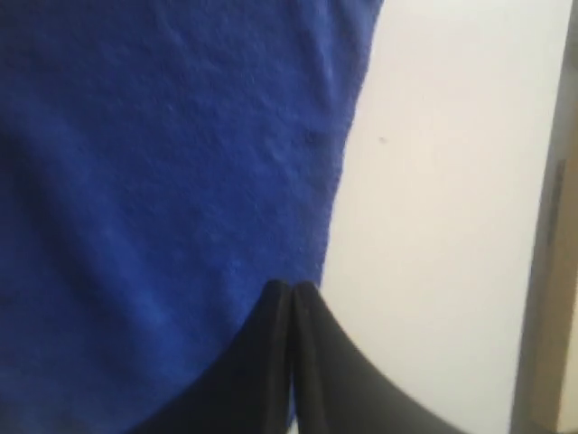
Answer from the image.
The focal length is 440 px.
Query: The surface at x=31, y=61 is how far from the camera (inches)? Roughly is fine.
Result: 7 in
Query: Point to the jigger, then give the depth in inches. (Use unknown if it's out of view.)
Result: unknown
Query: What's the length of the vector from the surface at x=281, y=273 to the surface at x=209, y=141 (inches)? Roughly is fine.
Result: 3 in
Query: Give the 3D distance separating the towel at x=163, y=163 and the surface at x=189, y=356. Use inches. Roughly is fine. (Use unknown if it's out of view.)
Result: 4 in
